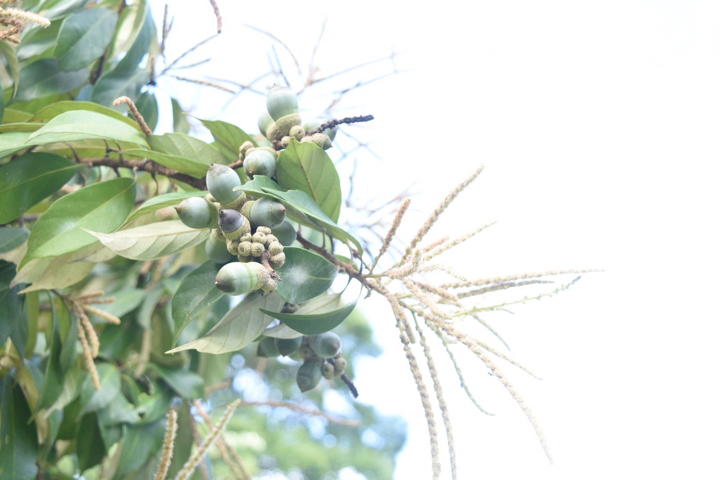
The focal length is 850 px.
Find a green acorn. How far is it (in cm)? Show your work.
Position in the image: (242, 278)
Edges: (215, 281), (269, 274)
Size in pixels = sqrt((269 - 215)^2 + (281 - 274)^2) = 54 px
Physical size: about 2.3 cm
Distance = focal length * physical size / size in pixels = 850 * 2.3 / 54 = 36.2 cm
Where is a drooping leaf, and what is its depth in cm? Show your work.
Position in the image: (153, 240)
Edges: (86, 232), (209, 234)
Size in pixels = sqrt((209 - 86)^2 + (234 - 232)^2) = 123 px
Physical size: about 6.4 cm
Distance = focal length * physical size / size in pixels = 850 * 6.4 / 123 = 44.2 cm
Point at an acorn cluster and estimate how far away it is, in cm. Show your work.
Position in the image: (240, 232)
Edges: (208, 169), (273, 290)
Size in pixels = sqrt((273 - 208)^2 + (290 - 169)^2) = 137 px
Physical size: about 6.3 cm
Distance = focal length * physical size / size in pixels = 850 * 6.3 / 137 = 39.1 cm
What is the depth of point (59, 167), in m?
0.48
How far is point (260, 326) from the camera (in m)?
0.42
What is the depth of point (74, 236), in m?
0.44
